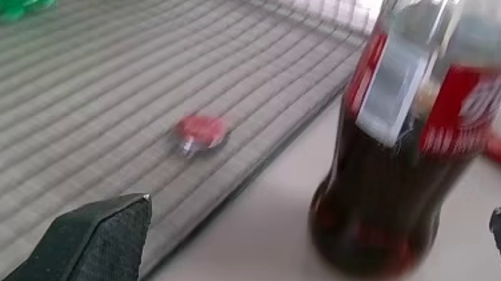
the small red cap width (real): 2 centimetres.
